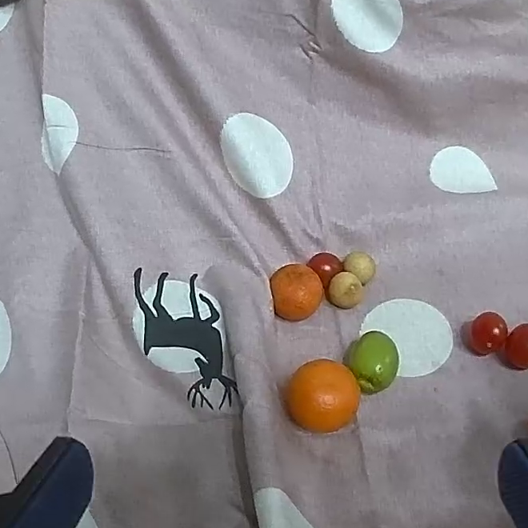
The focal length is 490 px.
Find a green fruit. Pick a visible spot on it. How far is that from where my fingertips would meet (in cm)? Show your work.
Where the fingertips would meet: pixel (299, 431), depth ≈ 13.1 cm
Green fruit: pixel (374, 362), depth ≈ 30.9 cm
Forward = object depth − fingertip depth = 30.9 − 13.1 = 17.8 cm
Right of the fingertips ≈ 4.7 cm
Down from the fingertips ≈ 0.3 cm
Distance = √(forward² + right² + down²) = √(17.8² + 4.7² + 0.3²) = 18.4 cm
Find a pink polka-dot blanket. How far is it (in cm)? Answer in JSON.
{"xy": [381, 141], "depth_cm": 42.6}
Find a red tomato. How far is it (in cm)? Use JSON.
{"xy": [325, 265], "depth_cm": 37.6}
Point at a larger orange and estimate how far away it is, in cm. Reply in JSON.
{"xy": [322, 397], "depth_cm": 28.9}
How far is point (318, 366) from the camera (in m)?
0.298
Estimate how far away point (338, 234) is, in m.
0.395
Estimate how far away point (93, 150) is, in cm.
33.5
